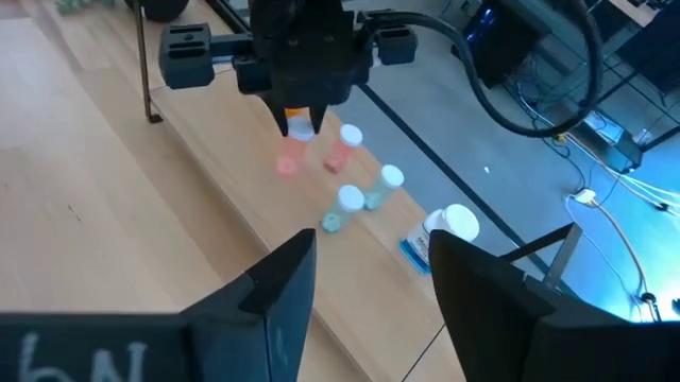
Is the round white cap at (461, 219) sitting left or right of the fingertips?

right

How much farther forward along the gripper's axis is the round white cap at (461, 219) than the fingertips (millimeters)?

214

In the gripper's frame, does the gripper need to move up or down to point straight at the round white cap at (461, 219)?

down

